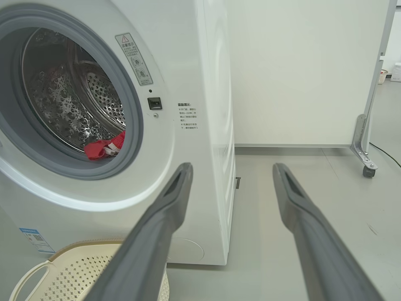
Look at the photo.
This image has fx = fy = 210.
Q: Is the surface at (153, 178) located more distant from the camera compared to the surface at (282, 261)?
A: No
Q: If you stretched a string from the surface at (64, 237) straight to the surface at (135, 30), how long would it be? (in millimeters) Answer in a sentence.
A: It's about 536 mm.
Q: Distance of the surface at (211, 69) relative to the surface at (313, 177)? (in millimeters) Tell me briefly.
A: About 706 mm apart.
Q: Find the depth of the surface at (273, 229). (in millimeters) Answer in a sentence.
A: I'd estimate 617 mm.
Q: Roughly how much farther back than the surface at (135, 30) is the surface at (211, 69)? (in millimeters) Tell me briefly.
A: Just about 56 mm.
